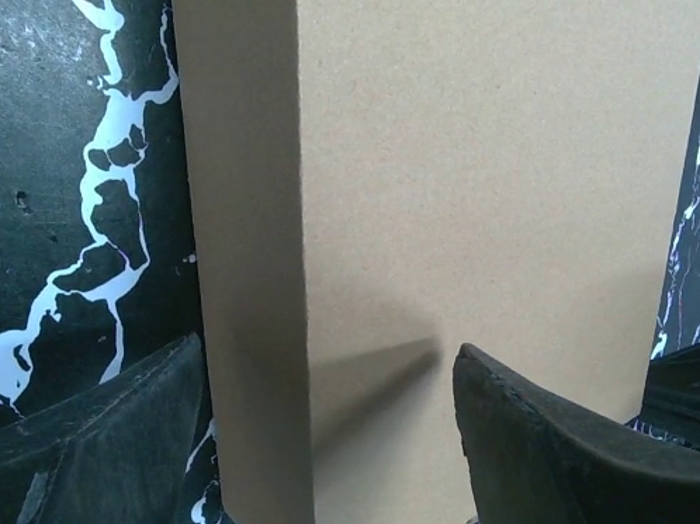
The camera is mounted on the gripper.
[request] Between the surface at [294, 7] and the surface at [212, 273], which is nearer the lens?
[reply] the surface at [294, 7]
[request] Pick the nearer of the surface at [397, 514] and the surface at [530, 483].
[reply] the surface at [530, 483]
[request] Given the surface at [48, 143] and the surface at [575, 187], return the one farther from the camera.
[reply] the surface at [575, 187]
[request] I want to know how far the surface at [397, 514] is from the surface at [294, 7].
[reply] about 0.134m
